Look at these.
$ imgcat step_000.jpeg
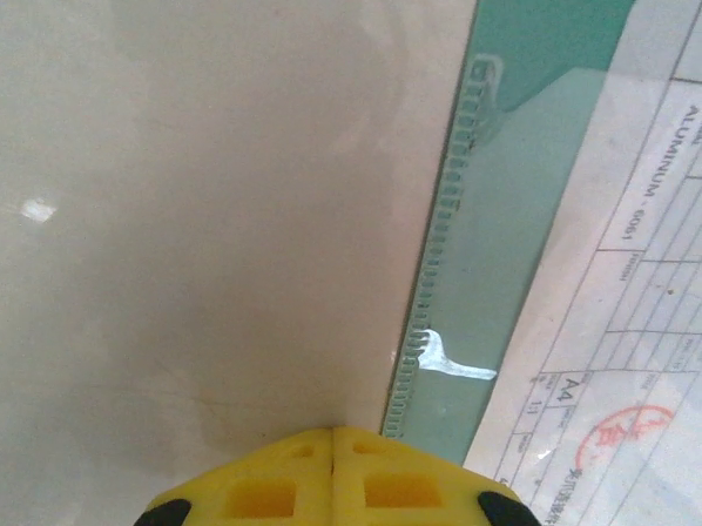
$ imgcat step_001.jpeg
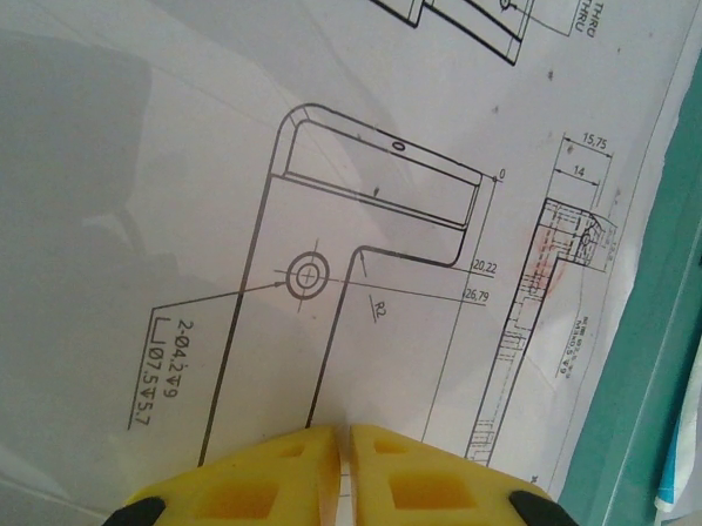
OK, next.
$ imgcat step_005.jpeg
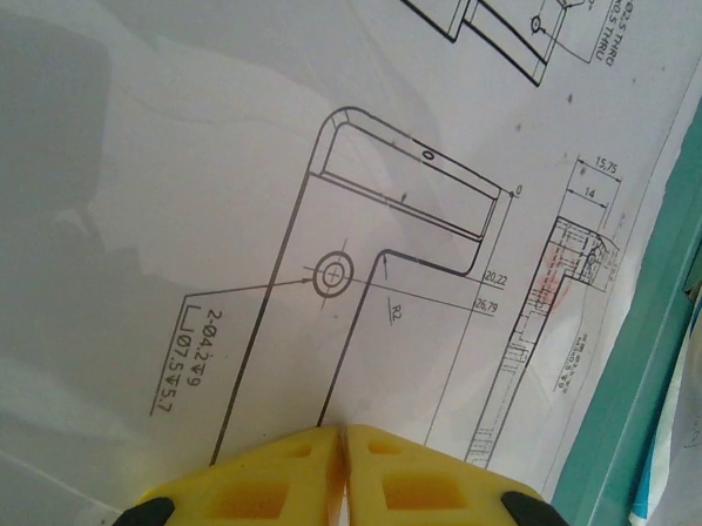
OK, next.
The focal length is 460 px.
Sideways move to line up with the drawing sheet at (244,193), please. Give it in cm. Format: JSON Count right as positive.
{"right_cm": -1.4}
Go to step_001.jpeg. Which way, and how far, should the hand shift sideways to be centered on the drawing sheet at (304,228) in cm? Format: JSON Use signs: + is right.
{"right_cm": -0.5}
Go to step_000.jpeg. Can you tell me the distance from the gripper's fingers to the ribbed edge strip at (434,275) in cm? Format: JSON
{"result_cm": 4.3}
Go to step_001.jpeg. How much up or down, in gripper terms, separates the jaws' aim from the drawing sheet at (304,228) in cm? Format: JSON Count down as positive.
{"down_cm": -4.6}
